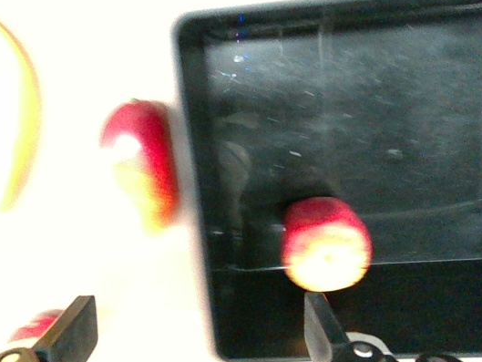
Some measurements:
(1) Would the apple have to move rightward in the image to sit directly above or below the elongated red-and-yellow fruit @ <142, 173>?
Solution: No.
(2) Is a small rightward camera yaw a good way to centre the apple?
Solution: Yes.
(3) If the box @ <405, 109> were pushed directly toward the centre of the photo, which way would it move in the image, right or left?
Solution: Left.
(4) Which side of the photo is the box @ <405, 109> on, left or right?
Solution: Right.
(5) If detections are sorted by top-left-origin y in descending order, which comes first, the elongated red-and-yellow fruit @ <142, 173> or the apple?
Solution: The apple.
